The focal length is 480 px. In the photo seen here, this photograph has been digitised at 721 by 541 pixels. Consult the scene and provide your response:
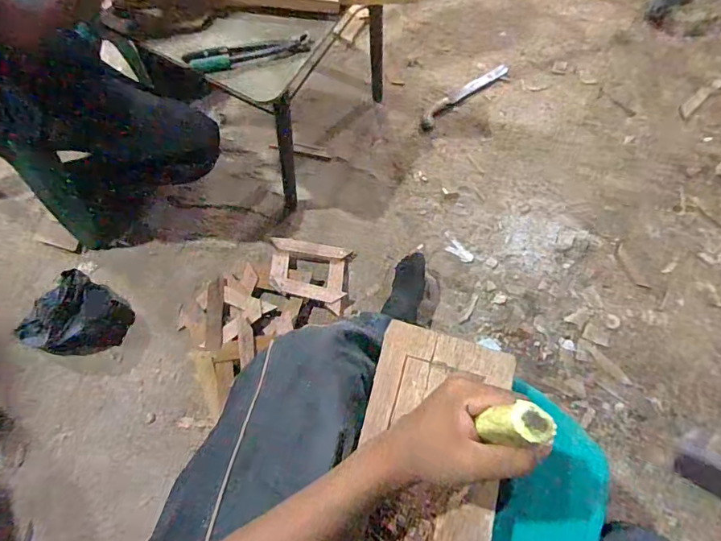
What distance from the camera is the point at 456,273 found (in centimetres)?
118.1

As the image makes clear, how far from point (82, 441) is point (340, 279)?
67.0 centimetres

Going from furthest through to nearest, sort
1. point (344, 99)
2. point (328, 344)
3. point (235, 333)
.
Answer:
point (344, 99) → point (235, 333) → point (328, 344)

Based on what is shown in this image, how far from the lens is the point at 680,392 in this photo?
110.4 centimetres

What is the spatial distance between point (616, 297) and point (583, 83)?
0.660 meters

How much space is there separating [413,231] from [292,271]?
1.056 feet

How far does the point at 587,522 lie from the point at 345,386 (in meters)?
0.282

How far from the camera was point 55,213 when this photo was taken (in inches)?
41.77

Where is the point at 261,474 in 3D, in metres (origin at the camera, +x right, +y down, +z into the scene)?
(-0.103, 0.209, 0.482)

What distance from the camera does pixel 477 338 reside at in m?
1.137

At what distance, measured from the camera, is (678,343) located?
3.698ft

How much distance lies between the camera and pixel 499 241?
123.2cm

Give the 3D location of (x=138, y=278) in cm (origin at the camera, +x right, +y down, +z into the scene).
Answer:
(-53.6, 2.0, 110.4)

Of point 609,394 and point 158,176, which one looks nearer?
point 609,394

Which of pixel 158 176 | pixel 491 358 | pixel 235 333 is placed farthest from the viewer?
pixel 158 176

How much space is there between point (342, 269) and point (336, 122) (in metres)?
0.447

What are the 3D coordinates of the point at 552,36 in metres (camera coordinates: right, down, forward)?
(0.564, -0.699, 1.505)

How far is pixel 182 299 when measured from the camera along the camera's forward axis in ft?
3.535

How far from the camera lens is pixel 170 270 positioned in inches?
44.09

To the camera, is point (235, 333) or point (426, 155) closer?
point (235, 333)

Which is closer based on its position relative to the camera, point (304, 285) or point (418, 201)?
point (304, 285)

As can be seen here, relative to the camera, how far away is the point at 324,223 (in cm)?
118.5

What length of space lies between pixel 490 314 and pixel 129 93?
978 millimetres
